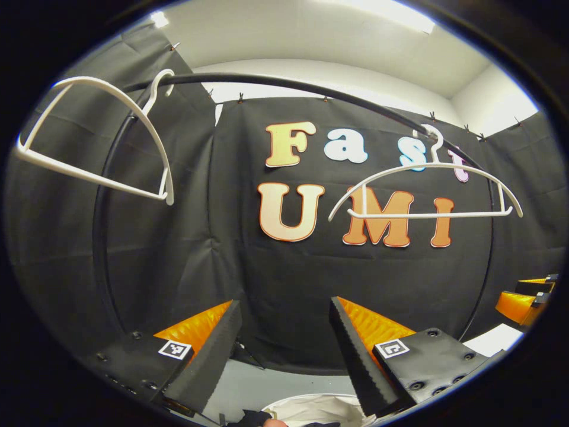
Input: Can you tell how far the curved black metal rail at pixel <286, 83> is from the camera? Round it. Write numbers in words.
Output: Twenty-one centimetres.
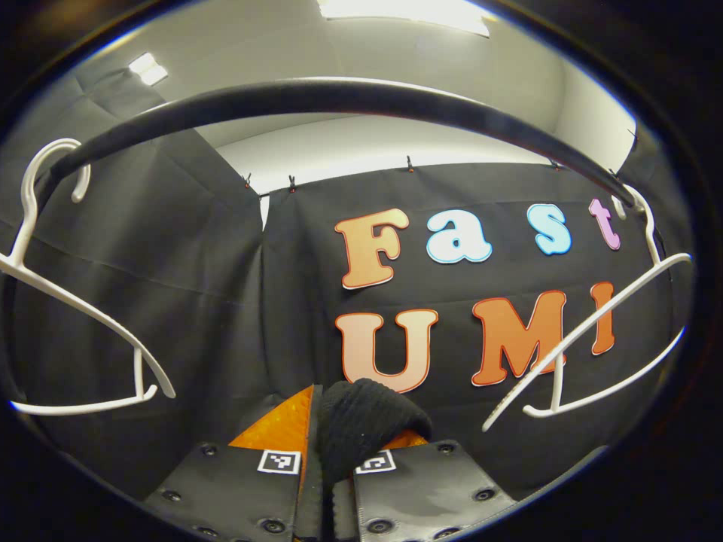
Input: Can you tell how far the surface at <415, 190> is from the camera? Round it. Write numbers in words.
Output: Ninety-three centimetres.
